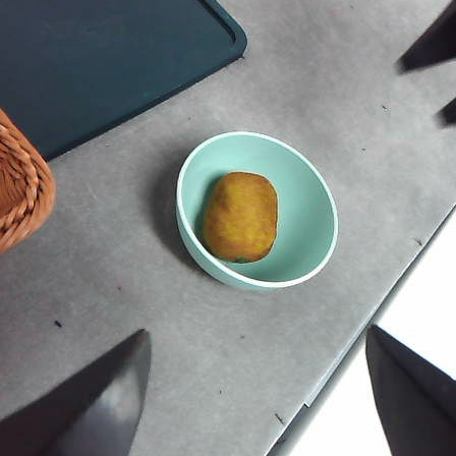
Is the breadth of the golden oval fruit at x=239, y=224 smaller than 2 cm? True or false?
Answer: False.
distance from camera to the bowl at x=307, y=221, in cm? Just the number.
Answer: 36.1
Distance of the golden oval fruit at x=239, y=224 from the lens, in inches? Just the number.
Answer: 12.5
